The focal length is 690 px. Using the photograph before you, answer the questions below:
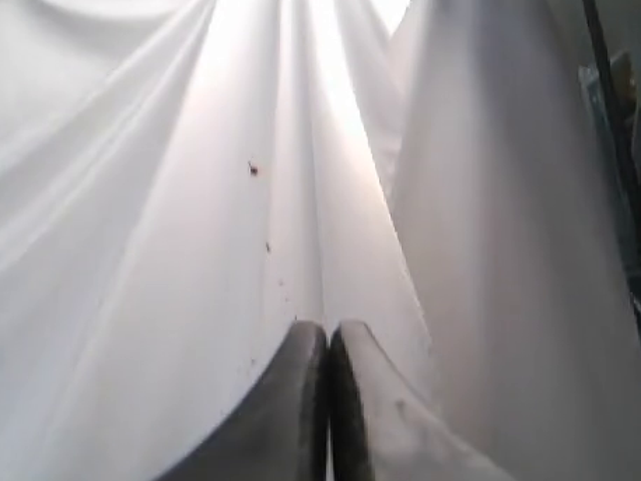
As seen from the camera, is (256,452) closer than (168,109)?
Yes

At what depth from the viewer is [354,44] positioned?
0.941 metres

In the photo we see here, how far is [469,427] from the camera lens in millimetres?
832

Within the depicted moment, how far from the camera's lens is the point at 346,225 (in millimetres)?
851

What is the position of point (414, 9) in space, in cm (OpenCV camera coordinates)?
(13.4, -32.8, 97.0)

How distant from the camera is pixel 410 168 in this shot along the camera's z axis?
936 mm

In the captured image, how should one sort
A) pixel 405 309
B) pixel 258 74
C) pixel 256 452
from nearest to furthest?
pixel 256 452, pixel 405 309, pixel 258 74

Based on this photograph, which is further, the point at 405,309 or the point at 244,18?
the point at 244,18

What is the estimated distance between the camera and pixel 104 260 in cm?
94.2

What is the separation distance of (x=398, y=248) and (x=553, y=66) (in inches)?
13.70

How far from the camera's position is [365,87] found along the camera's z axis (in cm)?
93.5

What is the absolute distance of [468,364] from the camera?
85.2cm

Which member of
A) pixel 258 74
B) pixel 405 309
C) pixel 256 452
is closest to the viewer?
pixel 256 452

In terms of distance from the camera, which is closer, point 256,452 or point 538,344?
point 256,452

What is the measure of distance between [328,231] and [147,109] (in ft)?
1.028

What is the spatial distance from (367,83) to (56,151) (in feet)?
1.465

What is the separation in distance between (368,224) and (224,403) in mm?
285

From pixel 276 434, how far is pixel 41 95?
3.328 ft

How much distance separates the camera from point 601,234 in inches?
35.96

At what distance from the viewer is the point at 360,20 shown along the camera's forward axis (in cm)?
94.7

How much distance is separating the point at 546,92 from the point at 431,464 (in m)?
0.944

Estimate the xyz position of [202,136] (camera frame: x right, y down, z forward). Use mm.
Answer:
(-160, -141, 926)

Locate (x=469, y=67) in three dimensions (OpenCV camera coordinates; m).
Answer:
(0.204, -0.237, 0.940)
